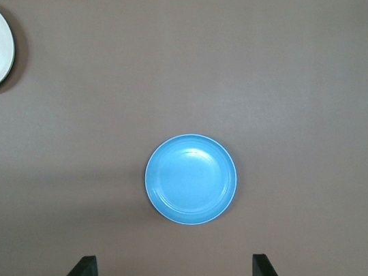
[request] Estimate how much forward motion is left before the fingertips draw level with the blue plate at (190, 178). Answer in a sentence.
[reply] Projected onto the approach axis, the distance from the fingertips to the blue plate at (190, 178) comes to 0.421 m.
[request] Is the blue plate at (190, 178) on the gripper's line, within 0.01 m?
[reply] no
